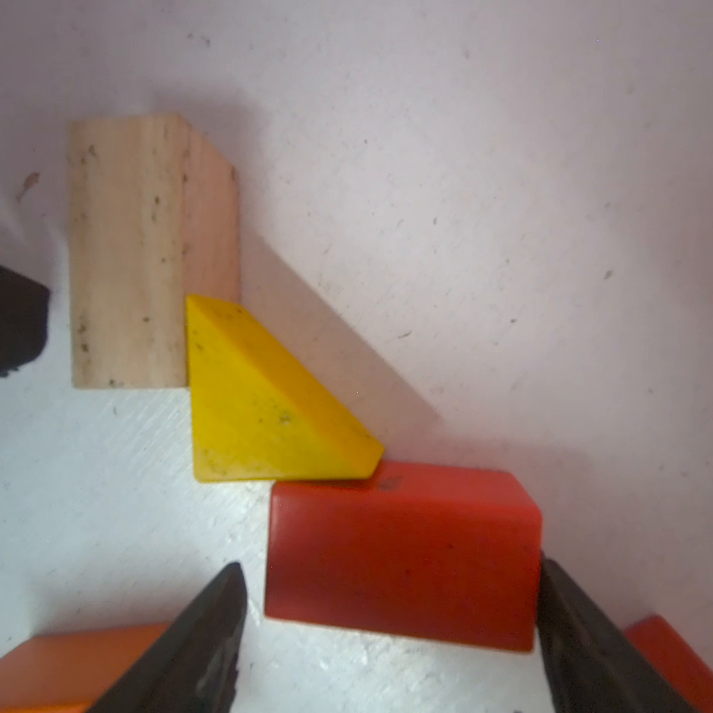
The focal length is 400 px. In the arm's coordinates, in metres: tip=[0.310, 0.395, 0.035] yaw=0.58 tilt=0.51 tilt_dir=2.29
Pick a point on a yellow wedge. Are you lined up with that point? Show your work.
Yellow wedge: at (262, 407)
Going straight down, the gripper lands at: (398, 584)
Error right in the picture ≈ -0.030 m
Error up in the picture ≈ 0.040 m
Picture right, in the arm's axes = (cos(yaw), sin(yaw)) = (cos(0.58), sin(0.58)) = (0.836, 0.548)
Picture up, in the arm's axes = (-sin(yaw), cos(yaw)) = (-0.548, 0.836)
Move = error right × picture right + error up × picture up = -0.030 × (0.836, 0.548) + 0.040 × (-0.548, 0.836) = (-0.047, 0.017) m
Target = tip + move = (0.310, 0.395) + (-0.047, 0.017) = (0.263, 0.412) m
Length of the move = √((-0.047)² + 0.017²) = 0.050 m
Lined up (within 0.02 m)? 0.050 ≥ 0.02, so no
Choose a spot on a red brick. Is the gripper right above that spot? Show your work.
Red brick: at (404, 556)
Going straight down, the gripper lands at: (398, 584)
Error right in the picture ≈ 0.002 m
Error up in the picture ≈ 0.009 m
Picture right, in the arm's axes = (cos(yaw), sin(yaw)) = (cos(0.58), sin(0.58)) = (0.836, 0.548)
Picture up, in the arm's axes = (-sin(yaw), cos(yaw)) = (-0.548, 0.836)
Move = error right × picture right + error up × picture up = 0.002 × (0.836, 0.548) + 0.009 × (-0.548, 0.836) = (-0.003, 0.009) m
Target = tip + move = (0.310, 0.395) + (-0.003, 0.009) = (0.307, 0.404) m
Length of the move = √((-0.003)² + 0.009²) = 0.009 m
Lined up (within 0.02 m)? 0.009 < 0.02, so yes
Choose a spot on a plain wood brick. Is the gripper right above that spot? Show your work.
Plain wood brick: at (126, 254)
Going straight down, the gripper lands at: (398, 584)
Error right in the picture ≈ -0.062 m
Error up in the picture ≈ 0.072 m
Picture right, in the arm's axes = (cos(yaw), sin(yaw)) = (cos(0.58), sin(0.58)) = (0.836, 0.548)
Picture up, in the arm's axes = (-sin(yaw), cos(yaw)) = (-0.548, 0.836)
Move = error right × picture right + error up × picture up = -0.062 × (0.836, 0.548) + 0.072 × (-0.548, 0.836) = (-0.091, 0.026) m
Target = tip + move = (0.310, 0.395) + (-0.091, 0.026) = (0.219, 0.421) m
Length of the move = √((-0.091)² + 0.026²) = 0.095 m
Lined up (within 0.02 m)? 0.095 ≥ 0.02, so no
